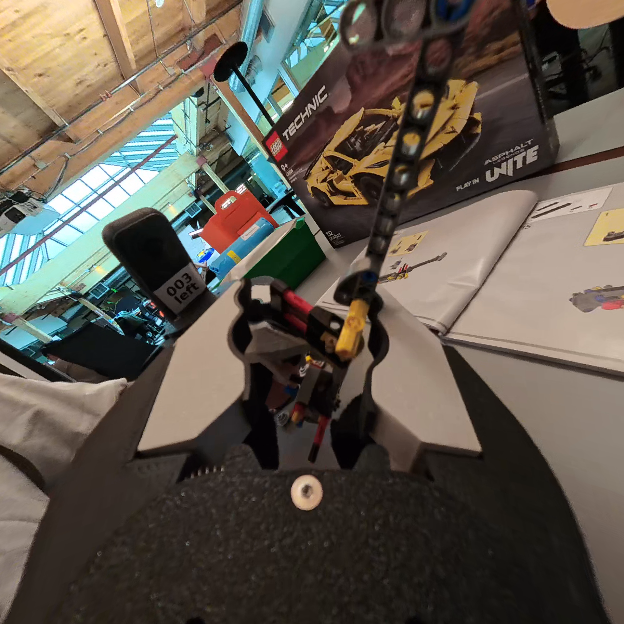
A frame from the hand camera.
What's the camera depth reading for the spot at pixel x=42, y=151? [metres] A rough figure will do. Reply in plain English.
3.7 m or so.
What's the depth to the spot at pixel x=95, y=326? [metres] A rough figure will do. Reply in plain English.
About 1.4 m from the camera.
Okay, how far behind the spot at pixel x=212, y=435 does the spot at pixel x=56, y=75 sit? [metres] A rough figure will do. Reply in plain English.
By about 3.1 m.
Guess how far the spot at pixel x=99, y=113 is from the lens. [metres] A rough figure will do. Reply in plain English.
It's roughly 3.9 m from the lens.
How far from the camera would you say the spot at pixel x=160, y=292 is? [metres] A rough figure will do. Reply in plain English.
Estimated at 0.2 m.
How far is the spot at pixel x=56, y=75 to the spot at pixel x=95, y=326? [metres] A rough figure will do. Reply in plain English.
Around 4.0 m, point to point.
